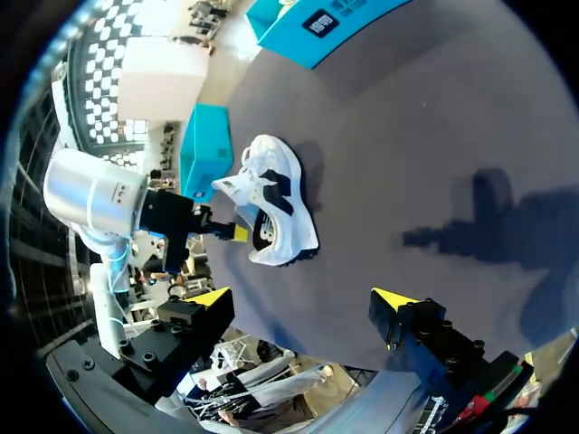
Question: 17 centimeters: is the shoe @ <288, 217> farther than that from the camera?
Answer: yes

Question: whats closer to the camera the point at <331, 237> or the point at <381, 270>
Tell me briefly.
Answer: The point at <381, 270>, by the look of it.

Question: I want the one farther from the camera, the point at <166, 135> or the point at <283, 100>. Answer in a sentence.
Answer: That's the point at <166, 135>.

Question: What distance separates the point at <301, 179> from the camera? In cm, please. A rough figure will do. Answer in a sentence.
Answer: Its depth is about 38 centimeters.

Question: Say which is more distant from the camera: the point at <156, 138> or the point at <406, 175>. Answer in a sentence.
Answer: It would be the point at <156, 138>.

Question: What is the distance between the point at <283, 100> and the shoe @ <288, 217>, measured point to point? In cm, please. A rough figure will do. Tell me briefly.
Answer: ~30 centimeters

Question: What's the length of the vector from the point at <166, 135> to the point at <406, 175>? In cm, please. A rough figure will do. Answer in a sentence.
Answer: That's roughly 767 centimeters.

